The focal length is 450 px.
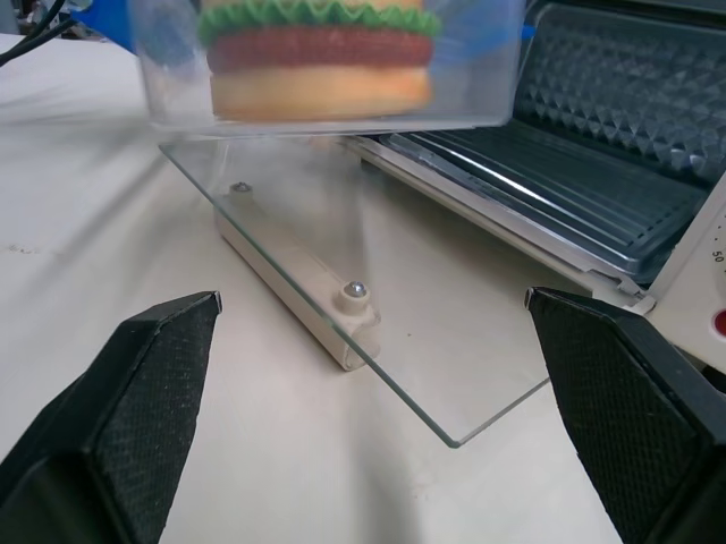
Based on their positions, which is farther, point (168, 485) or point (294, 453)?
point (294, 453)

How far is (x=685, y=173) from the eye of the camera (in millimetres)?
346

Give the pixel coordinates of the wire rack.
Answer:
(613, 170)

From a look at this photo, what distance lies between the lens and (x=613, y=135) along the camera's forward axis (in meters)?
0.379

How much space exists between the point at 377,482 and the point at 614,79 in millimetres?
375

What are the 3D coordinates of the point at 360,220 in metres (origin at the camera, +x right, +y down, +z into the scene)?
(0.002, -0.035, 0.308)

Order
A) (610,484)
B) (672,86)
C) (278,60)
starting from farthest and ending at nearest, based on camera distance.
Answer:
(672,86) > (278,60) > (610,484)

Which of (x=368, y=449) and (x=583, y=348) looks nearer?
(x=583, y=348)

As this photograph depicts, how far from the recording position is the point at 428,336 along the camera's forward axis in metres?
0.222

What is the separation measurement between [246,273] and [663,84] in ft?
1.131

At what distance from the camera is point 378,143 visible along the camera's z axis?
1.025 ft

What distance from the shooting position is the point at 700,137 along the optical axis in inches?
13.12

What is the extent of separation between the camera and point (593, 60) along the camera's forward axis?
0.373 metres

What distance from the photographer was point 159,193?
1.024 ft

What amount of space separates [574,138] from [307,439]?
0.370m

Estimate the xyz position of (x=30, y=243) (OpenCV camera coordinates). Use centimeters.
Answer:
(-18.1, -1.6, 24.6)

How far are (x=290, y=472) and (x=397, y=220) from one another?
0.649ft

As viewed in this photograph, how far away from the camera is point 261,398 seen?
0.181 metres
